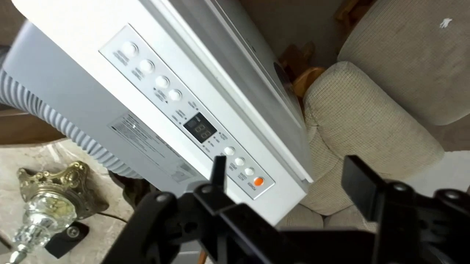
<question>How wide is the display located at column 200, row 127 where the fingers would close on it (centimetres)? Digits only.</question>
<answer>3.7</answer>
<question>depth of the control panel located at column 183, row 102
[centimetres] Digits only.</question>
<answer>34.4</answer>
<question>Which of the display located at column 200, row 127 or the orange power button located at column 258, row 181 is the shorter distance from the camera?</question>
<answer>display</answer>
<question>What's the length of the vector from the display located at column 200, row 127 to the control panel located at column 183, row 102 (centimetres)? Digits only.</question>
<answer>4.2</answer>
